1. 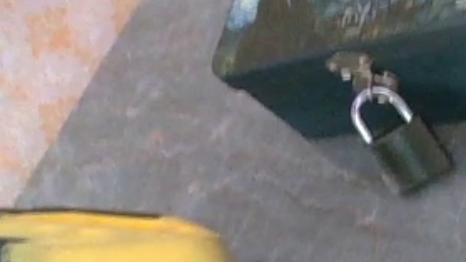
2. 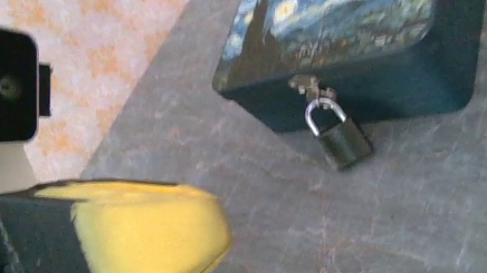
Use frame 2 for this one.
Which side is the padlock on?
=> right
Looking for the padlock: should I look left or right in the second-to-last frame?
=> right
